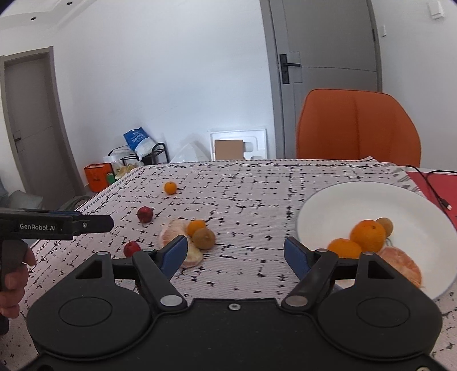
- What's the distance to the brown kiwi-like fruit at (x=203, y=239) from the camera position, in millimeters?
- Approximately 244 mm.
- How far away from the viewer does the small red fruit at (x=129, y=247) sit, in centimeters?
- Roughly 23.9 cm from the viewpoint.
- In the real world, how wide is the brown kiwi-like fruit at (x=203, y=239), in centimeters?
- 2.7 cm
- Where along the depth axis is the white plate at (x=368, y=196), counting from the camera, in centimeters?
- Roughly 25.6 cm from the viewpoint.
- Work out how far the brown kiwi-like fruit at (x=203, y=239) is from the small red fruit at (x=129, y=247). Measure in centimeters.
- Around 9.9 cm.
